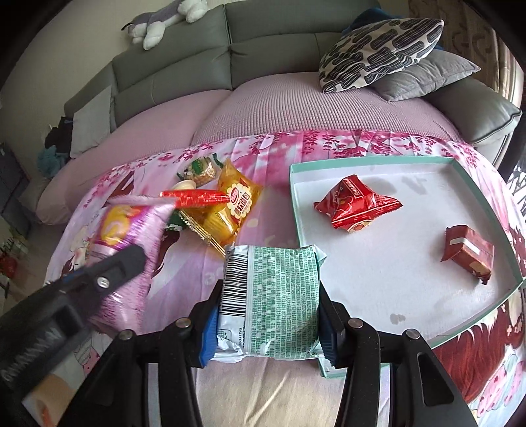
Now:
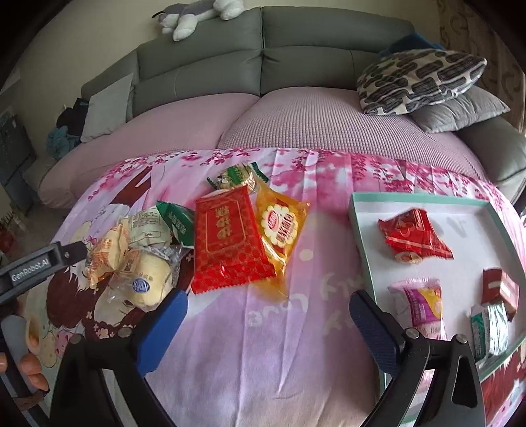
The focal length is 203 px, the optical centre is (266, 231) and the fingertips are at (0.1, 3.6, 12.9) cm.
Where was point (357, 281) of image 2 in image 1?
[297, 242]
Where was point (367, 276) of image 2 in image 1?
[298, 234]
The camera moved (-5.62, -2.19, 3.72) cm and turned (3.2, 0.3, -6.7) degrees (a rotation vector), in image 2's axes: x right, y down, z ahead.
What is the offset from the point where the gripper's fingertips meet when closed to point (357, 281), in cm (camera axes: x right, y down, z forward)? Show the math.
Same point in image 1: (297, 242)
Lens distortion: too large to triangulate
Depth by eye: about 17.3 cm
Right of the camera: about 8.6 cm
Down from the camera: about 4.7 cm
Offset = (right, down, depth) - fingertips = (8.6, 4.7, 17.3) - (0.1, 3.6, 12.9) = (8.5, 1.1, 4.4) cm
Would closing now pinch that exact spot? no
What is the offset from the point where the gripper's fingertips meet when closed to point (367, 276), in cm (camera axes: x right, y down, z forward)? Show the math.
Same point in image 1: (298, 234)
Lens distortion: too large to triangulate
Depth by eye: about 15.2 cm
Right of the camera: about 8.5 cm
Down from the camera: about 3.8 cm
Offset = (right, down, depth) - fingertips = (8.5, 3.8, 15.2) - (0.1, 3.6, 12.9) = (8.4, 0.2, 2.3) cm
Would closing now pinch that exact spot? no
